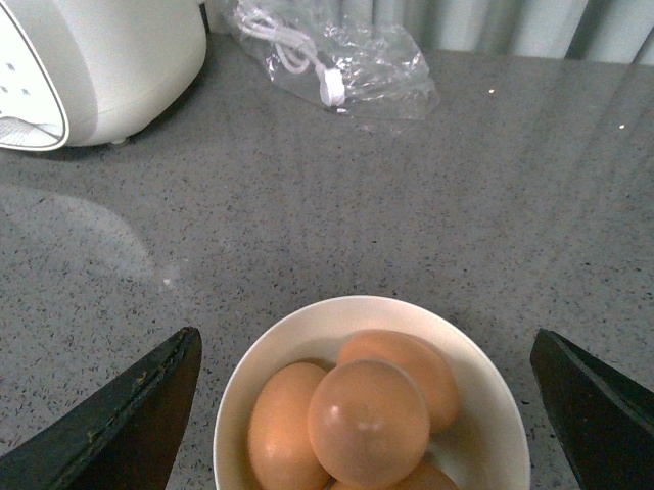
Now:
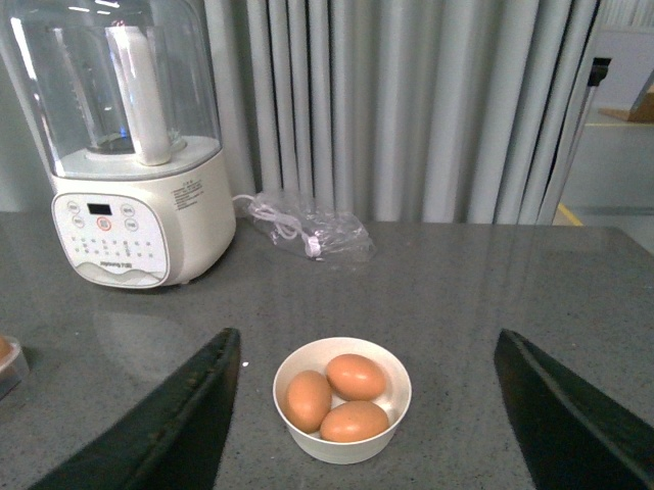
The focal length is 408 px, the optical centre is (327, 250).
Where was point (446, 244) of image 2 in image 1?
[555, 96]
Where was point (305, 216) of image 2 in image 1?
[322, 32]
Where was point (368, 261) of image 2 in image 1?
[423, 120]
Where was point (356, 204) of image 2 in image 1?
[408, 18]
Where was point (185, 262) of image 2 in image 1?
[100, 112]
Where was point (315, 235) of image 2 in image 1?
[337, 67]
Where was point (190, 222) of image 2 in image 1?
[93, 25]
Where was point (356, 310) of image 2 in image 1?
[399, 212]
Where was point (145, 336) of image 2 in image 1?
[34, 239]
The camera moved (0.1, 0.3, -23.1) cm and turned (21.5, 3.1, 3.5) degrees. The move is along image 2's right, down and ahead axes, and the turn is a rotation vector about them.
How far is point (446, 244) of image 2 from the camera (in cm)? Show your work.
Match in image 1: (555, 96)
Lens distortion: small
Without the rotation = (555, 96) rotated by (-21.5, -3.1, -3.5) degrees = (508, 246)
Shift in x = 508 - 446 = 62 px
Pixels from centre = 508 - 327 = 181 px
Depth = (focal length * move right - pixels from centre * move ahead) / shift = (408 * 0.1 - 181 * (-23.1)) / 62 = (40.8 - (-4181.1)) / 62 = 4221.9 / 62 = 68.1 cm
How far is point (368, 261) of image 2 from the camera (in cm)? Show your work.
Match in image 1: (423, 120)
Lens distortion: small
Without the rotation = (423, 120) rotated by (-21.5, -3.1, -3.5) degrees = (393, 273)
Shift in x = 393 - 368 = 25 px
Pixels from centre = 393 - 327 = 66 px
Depth = (focal length * move right - pixels from centre * move ahead) / shift = (408 * 0.1 - 66 * (-23.1)) / 25 = (40.8 - (-1524.6)) / 25 = 1565.4 / 25 = 62.6 cm
